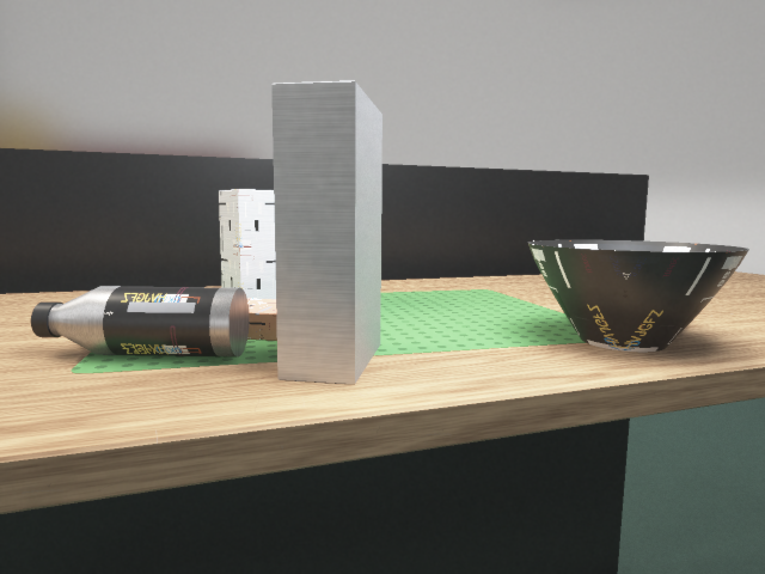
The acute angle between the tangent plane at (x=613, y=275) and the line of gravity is 28 degrees.
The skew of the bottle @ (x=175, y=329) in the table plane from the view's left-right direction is 1 degree.
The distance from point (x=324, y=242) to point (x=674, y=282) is 275 millimetres.
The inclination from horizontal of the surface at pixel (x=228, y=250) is 90 degrees.
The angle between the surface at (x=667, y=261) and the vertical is 22 degrees.
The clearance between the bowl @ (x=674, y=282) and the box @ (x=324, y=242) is 140 millimetres.
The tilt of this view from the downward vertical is 82 degrees.
